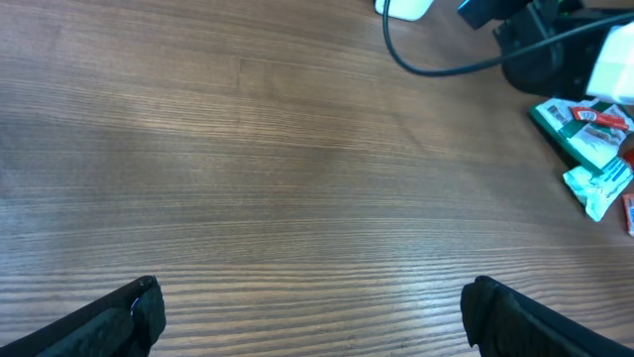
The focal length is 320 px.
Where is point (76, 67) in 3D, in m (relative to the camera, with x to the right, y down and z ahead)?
(-0.216, -0.100, 0.285)

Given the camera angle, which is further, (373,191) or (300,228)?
(373,191)

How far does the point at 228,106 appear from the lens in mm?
327

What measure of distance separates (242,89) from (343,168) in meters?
0.14

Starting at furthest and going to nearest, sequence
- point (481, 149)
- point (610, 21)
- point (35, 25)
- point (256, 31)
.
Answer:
point (481, 149) → point (256, 31) → point (35, 25) → point (610, 21)

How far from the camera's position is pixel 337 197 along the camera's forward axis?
1.102 ft

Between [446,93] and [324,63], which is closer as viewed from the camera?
[324,63]

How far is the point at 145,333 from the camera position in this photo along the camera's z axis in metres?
0.09

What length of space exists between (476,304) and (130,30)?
372mm

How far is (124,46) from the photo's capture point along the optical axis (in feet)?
1.01

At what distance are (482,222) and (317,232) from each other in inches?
8.85

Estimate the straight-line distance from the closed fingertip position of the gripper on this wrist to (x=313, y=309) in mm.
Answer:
209

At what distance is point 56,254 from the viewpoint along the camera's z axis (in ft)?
0.76

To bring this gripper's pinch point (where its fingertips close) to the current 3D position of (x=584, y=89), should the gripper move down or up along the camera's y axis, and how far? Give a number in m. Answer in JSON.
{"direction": "up", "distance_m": 0.098}

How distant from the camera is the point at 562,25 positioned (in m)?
0.23

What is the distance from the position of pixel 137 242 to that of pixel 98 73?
161mm

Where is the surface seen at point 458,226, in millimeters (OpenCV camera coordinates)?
(168, 56, 383)

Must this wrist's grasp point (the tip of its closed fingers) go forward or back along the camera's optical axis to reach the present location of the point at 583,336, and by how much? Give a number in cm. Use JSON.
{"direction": "back", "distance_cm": 3.5}

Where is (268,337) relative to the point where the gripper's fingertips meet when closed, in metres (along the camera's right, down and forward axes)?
(-0.040, 0.098, 0.171)

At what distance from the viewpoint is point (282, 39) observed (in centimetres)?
38.5

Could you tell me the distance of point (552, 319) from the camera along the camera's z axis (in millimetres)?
66

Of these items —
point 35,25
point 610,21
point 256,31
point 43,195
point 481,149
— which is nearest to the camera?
point 610,21

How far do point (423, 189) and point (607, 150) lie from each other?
1.135 feet

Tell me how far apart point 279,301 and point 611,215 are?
55.5 cm

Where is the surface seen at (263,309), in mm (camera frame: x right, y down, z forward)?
(-46, 111, 271)

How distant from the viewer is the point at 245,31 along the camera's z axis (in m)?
0.37

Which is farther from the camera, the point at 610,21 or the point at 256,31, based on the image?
the point at 256,31
